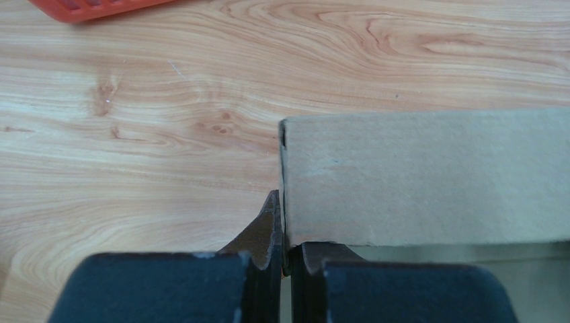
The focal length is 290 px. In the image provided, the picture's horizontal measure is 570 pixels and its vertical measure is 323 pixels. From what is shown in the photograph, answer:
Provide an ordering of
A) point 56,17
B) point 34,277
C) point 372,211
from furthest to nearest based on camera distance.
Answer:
point 56,17, point 34,277, point 372,211

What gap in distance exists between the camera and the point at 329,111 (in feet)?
0.676

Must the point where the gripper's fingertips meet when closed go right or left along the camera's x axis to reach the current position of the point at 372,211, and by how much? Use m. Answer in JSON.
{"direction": "right", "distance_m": 0.031}

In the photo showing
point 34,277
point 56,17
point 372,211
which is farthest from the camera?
point 56,17

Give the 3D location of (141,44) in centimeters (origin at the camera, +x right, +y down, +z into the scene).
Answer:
(-11.4, -9.2, 22.1)

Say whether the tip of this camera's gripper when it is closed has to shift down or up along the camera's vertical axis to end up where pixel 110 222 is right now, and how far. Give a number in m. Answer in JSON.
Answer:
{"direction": "down", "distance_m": 0.020}

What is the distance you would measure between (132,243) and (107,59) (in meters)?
0.140

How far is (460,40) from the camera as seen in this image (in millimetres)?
222

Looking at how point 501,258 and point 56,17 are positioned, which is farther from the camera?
point 56,17

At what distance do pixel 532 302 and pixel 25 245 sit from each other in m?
0.316

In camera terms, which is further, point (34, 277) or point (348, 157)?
point (34, 277)

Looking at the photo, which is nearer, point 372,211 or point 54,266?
point 372,211

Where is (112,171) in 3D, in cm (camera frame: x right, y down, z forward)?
(-12.0, 0.5, 19.4)

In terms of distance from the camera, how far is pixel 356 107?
0.207 metres

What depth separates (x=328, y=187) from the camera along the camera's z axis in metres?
0.105

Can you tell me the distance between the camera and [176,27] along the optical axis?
0.225 metres

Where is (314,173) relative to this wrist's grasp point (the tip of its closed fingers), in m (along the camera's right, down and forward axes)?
(0.010, -0.014, -0.043)

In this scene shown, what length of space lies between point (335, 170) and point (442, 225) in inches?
1.68

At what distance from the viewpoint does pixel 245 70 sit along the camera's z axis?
0.215 m

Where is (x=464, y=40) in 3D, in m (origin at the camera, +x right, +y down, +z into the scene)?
(0.134, -0.096, 0.222)

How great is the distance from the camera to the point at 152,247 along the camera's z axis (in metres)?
0.183

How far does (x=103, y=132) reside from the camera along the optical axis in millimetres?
202

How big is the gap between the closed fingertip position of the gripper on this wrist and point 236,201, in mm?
52

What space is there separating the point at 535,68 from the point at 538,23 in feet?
0.140

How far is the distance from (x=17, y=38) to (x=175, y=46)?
123mm

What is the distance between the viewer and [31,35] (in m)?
0.223

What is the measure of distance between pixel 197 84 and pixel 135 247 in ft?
0.389
